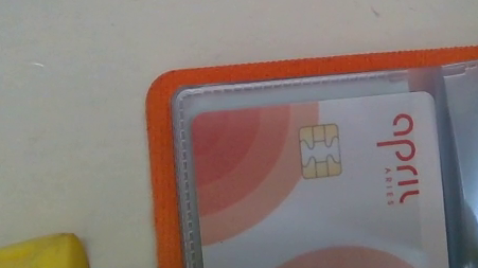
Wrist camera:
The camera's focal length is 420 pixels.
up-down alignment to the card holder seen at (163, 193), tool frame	0.011m up
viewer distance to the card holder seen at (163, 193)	0.094m
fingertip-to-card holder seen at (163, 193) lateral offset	0.028m to the left
